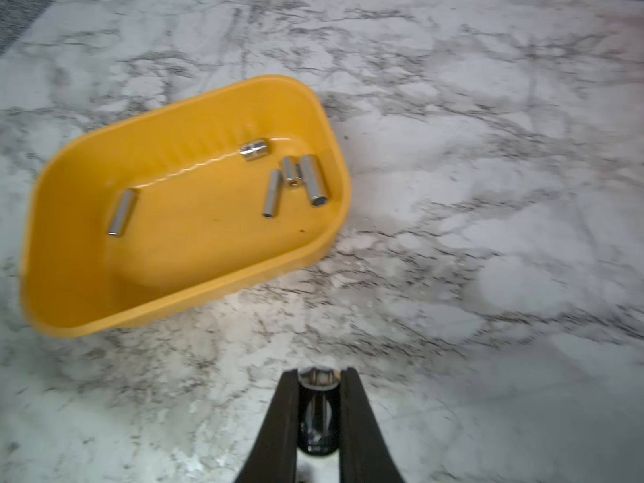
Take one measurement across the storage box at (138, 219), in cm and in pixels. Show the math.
Real size: about 24.2 cm
Opposite edges: (21, 260), (340, 151)
Size in the image = sqrt((340 - 21)^2 + (260 - 151)^2) = 337 px
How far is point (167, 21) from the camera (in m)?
0.396
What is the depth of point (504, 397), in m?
0.192
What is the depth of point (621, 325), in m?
0.201
